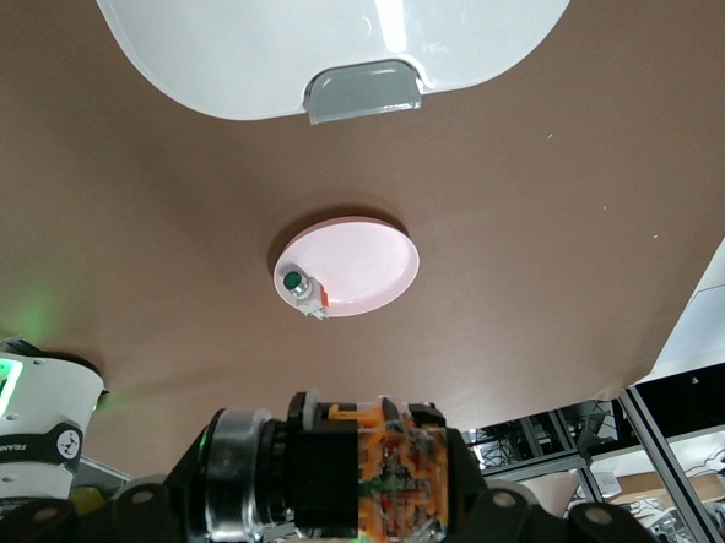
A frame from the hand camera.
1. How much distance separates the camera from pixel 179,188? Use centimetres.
47.6 cm
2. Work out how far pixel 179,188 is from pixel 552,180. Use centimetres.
41.2 cm
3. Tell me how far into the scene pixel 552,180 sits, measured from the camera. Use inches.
21.8 in
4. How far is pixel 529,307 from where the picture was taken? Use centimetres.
75.8 cm
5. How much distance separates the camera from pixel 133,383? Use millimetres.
740 mm
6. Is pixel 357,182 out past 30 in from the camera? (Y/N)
N
